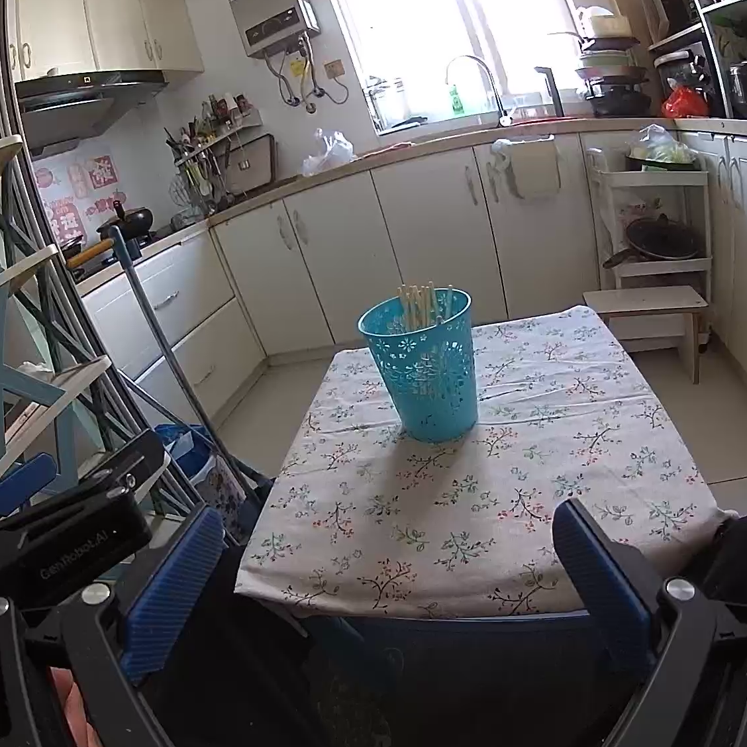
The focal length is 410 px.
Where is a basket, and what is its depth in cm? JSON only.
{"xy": [427, 367], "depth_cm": 44.2}
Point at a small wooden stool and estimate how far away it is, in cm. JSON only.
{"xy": [685, 301], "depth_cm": 92.7}
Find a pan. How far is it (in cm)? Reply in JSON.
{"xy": [659, 238], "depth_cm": 102.3}
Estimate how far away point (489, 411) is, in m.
0.529
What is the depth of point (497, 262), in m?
1.384
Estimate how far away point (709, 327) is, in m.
1.056
